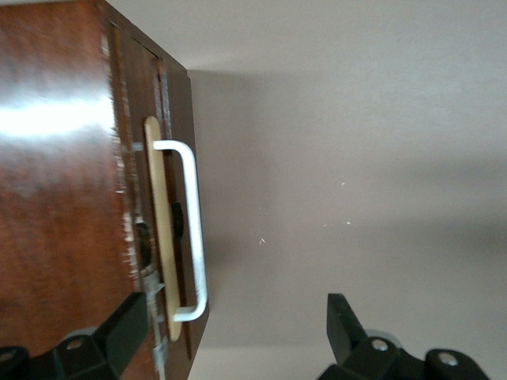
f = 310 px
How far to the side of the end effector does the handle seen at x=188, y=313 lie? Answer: left by 52 mm
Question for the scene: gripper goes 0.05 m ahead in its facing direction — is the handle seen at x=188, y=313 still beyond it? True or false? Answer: true
